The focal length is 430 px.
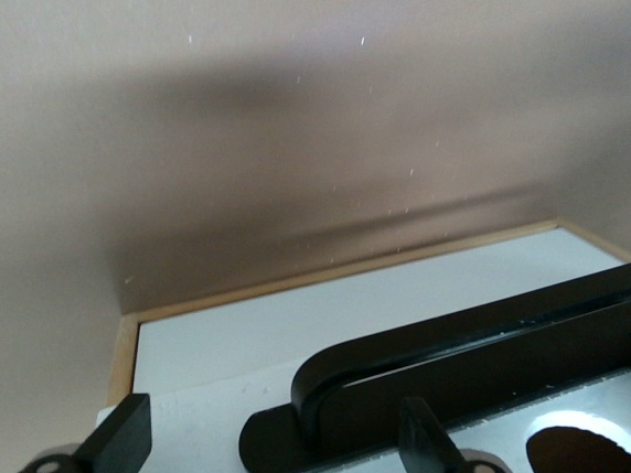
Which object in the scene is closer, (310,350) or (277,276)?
(310,350)

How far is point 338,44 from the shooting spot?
0.240 meters

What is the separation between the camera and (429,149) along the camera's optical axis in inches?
11.44

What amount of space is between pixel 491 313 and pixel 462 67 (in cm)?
17.1

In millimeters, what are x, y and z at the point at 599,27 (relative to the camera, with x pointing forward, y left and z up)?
(286, -186, 138)

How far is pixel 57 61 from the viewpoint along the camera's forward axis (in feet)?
0.669

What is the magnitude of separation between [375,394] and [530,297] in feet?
0.246

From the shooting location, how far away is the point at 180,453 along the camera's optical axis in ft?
0.613

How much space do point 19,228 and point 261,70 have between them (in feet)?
0.533

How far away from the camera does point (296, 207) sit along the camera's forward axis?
0.281 meters

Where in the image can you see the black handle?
[456, 359]

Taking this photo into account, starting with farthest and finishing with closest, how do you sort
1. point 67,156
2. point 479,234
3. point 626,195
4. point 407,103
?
point 626,195 > point 479,234 > point 407,103 > point 67,156

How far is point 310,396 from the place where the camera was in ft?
0.503

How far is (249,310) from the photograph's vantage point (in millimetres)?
290

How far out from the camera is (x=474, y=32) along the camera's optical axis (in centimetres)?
26.1

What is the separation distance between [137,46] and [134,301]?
0.156 meters

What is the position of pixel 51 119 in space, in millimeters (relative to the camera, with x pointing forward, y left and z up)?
(214, 135, 60)

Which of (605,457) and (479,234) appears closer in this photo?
(605,457)
